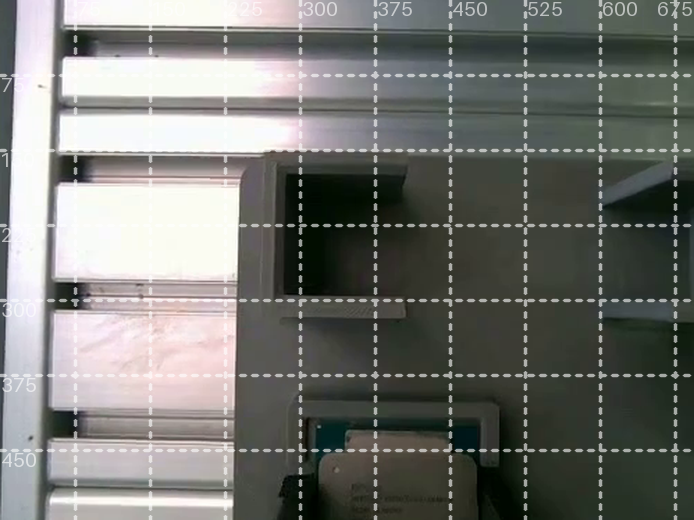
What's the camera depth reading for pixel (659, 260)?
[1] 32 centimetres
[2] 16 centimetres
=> 2
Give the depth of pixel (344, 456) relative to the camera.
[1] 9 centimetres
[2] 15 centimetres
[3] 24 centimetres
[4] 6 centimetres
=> 2
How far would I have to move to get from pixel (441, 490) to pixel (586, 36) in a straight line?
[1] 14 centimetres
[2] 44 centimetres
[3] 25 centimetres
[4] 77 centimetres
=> 1
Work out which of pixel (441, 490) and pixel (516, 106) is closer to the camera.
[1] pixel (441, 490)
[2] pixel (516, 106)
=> 1
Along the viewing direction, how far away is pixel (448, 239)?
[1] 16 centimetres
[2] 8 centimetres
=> 1
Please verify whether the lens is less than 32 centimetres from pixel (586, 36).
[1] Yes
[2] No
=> 1
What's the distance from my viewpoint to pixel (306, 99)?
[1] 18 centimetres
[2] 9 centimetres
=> 1
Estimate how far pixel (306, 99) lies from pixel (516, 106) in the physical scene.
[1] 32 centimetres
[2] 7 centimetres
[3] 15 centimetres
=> 2
